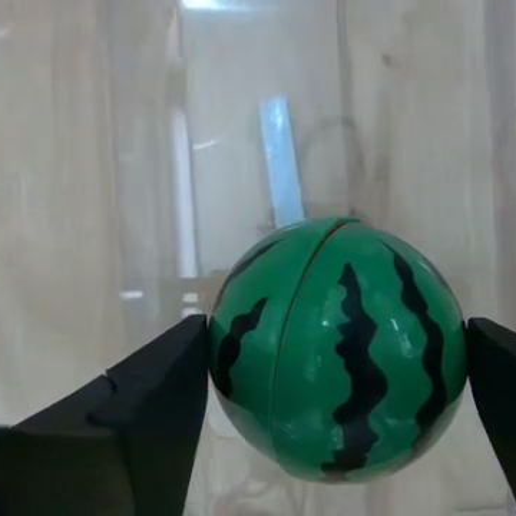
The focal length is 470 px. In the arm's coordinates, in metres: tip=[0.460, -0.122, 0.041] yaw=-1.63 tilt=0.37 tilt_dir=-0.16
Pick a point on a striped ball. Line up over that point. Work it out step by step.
Striped ball: at (337, 344)
Spot straight below the gripper: (348, 343)
Offset right in the picture ≈ -0.005 m
Offset up in the picture ≈ 0.004 m
Picture right, in the arm's axes = (cos(yaw), sin(yaw)) = (cos(-1.63), sin(-1.63)) = (-0.059, -0.998)
Picture up, in the arm's axes = (-sin(yaw), cos(yaw)) = (0.998, -0.059)
Move = offset right · picture right + offset up · picture up = -0.005 · (-0.059, -0.998) + 0.004 · (0.998, -0.059) = (0.004, 0.005) m
Target = tip + move = (0.460, -0.122) + (0.004, 0.005) = (0.464, -0.117) m
Distance to move = √(0.004² + 0.005²) = 0.006 m
Lined up already (within 0.02 m)? 0.006 < 0.02, so yes
